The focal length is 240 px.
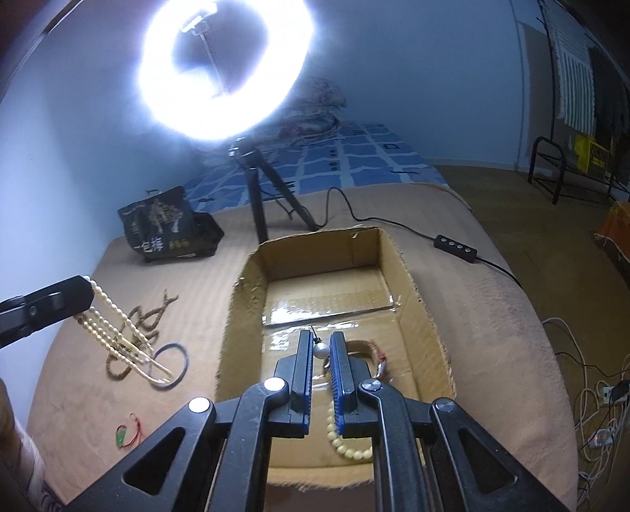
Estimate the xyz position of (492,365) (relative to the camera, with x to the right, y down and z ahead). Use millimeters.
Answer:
(183, 96, 190)

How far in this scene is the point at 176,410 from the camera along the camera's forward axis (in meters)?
0.210

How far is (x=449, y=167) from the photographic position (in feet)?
4.554

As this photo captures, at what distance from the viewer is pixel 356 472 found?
0.143m

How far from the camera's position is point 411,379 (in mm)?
200

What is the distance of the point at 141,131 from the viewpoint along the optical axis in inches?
25.12

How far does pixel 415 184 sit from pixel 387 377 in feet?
1.502

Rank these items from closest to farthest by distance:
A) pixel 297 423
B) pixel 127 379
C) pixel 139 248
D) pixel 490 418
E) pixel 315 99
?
1. pixel 297 423
2. pixel 490 418
3. pixel 127 379
4. pixel 139 248
5. pixel 315 99

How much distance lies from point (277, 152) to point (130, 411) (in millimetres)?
1033

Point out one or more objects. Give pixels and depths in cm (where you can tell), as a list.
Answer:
- red-brown bracelet (377,355)
- pearl earring (320,349): 12.3 cm
- cream bead bracelet (346,449)
- cardboard box (425,317): 18.9 cm

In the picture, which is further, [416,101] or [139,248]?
[416,101]

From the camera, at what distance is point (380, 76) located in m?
1.060

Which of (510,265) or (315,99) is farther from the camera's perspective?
(315,99)

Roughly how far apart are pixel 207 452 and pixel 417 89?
1717 mm

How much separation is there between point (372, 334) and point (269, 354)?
0.112m

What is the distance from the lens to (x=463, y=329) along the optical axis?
9.05 inches

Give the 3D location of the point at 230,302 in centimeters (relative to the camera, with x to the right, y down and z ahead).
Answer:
(-8.7, 2.9, 23.2)

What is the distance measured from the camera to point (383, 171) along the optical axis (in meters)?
0.612
